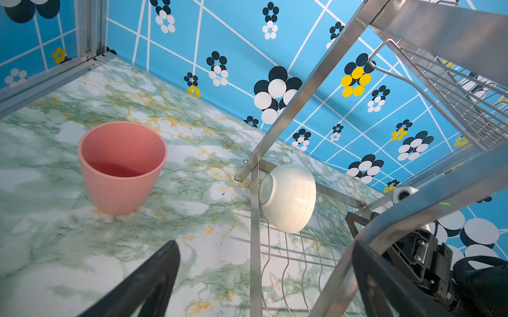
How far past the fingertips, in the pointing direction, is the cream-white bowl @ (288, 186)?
188 millimeters

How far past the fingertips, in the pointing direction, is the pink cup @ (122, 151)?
150 millimeters

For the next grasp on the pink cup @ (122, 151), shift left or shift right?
Left

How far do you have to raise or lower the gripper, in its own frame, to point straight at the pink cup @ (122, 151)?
22 millimeters down

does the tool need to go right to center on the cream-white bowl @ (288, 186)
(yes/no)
Yes

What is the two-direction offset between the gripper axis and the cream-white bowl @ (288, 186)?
47 millimeters right; 107 millimeters down

